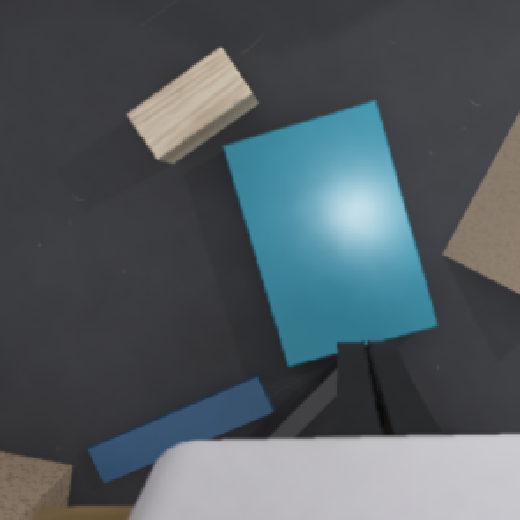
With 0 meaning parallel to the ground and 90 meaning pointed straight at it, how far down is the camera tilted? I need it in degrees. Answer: 81
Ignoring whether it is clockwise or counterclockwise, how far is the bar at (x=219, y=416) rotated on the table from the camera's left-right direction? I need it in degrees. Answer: 24
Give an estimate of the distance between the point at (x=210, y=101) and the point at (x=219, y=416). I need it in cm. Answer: 17.3
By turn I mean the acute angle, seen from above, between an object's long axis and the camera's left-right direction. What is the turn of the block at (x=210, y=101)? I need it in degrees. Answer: 35
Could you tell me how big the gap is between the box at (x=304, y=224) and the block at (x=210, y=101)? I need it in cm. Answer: 1.0
